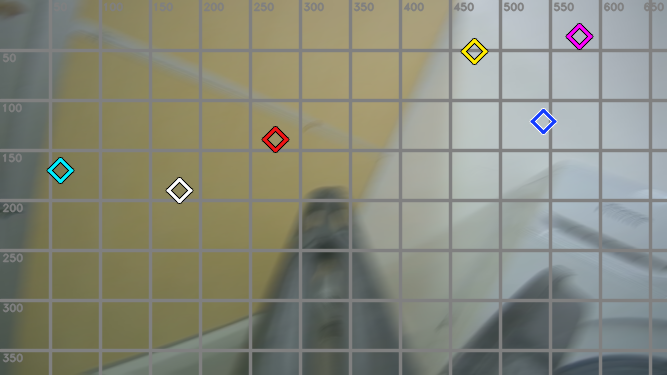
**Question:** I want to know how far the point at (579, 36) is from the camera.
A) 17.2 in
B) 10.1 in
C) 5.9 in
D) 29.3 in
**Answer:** D

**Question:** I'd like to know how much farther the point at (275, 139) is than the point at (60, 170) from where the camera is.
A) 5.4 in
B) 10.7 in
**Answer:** B

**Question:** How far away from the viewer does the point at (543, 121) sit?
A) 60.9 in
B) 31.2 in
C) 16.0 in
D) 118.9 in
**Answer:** B

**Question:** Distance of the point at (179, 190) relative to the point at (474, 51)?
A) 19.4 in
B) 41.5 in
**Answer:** B

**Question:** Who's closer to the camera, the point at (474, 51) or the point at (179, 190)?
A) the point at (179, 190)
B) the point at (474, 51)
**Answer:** A

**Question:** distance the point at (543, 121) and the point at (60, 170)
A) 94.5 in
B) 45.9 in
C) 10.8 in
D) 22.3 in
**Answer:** B

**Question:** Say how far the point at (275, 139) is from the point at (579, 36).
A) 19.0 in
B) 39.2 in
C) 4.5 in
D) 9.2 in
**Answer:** B

